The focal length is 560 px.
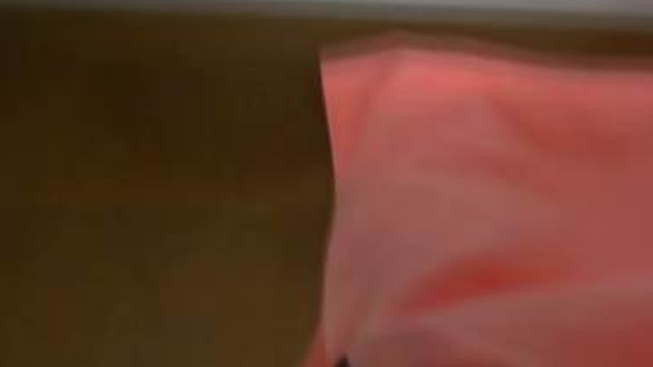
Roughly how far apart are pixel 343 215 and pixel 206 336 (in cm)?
10.4

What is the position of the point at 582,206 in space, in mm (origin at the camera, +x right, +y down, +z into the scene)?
(151, 14, 317)

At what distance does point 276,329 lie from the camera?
32.6 centimetres

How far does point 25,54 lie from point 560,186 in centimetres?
35.3

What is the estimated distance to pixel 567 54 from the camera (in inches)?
14.07

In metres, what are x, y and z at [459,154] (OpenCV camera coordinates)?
(0.081, -0.017, 0.335)

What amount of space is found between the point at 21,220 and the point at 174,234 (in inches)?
3.62

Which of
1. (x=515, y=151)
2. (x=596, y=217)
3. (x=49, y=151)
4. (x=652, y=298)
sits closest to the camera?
(x=652, y=298)

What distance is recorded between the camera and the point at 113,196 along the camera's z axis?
35.5cm

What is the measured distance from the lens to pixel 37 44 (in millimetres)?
390

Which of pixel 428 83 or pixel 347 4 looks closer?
pixel 428 83

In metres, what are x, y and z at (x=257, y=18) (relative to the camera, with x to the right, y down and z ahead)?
(-0.046, -0.112, 0.387)

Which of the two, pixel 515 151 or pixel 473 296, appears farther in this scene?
pixel 515 151

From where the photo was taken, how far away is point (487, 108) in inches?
13.59

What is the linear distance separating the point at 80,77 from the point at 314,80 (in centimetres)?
15.1

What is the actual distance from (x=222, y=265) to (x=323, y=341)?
0.243 feet

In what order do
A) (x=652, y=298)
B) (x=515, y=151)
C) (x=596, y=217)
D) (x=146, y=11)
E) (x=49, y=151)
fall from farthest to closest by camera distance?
1. (x=146, y=11)
2. (x=49, y=151)
3. (x=515, y=151)
4. (x=596, y=217)
5. (x=652, y=298)

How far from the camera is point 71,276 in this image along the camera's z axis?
13.48 inches

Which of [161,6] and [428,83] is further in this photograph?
[161,6]

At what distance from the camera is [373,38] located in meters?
0.377

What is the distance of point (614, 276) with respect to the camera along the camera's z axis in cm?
29.7

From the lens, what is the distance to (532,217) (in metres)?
0.315

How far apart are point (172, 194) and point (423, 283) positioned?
0.162 metres
